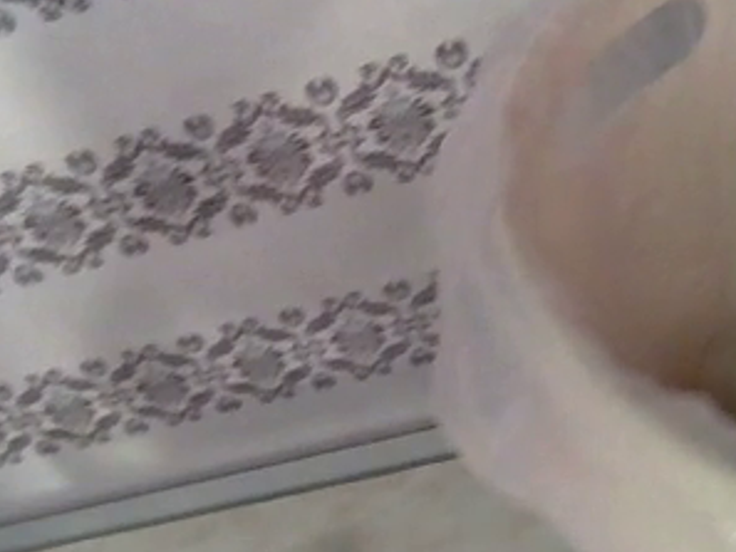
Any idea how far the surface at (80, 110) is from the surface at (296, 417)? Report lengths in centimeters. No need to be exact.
24 centimeters.
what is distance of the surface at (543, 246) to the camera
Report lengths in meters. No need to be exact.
0.24 meters.
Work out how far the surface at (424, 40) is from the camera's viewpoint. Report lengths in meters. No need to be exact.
0.42 meters.
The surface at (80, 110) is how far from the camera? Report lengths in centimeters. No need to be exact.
43 centimeters.
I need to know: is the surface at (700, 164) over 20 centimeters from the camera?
Yes.
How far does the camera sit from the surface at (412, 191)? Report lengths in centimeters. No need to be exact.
48 centimeters.
